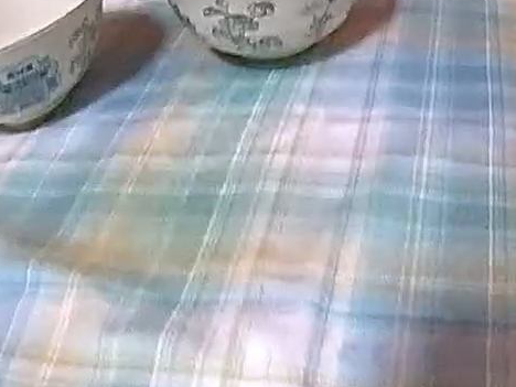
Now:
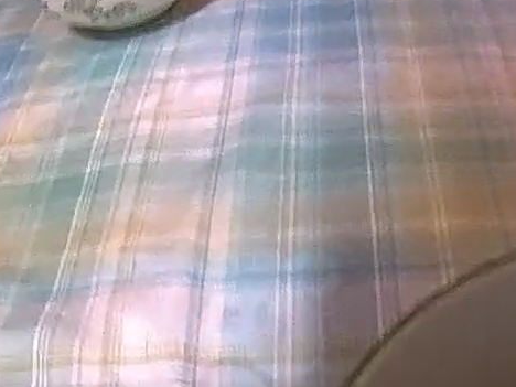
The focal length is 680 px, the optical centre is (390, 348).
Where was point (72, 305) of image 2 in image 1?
[198, 317]
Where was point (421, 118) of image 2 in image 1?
out of view
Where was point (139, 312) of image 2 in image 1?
[264, 333]
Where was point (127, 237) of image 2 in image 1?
[257, 262]
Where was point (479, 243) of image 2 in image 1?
out of view
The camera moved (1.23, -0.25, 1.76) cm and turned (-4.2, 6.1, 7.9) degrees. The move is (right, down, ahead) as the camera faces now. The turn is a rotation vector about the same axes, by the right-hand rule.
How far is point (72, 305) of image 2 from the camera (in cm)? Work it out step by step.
Same point in image 1: (198, 317)
Lens distortion: too large to triangulate
Estimated depth ~ 22.5 cm
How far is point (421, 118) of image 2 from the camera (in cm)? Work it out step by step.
Same point in image 1: out of view, so can't triangulate
Estimated depth ~ 27.6 cm
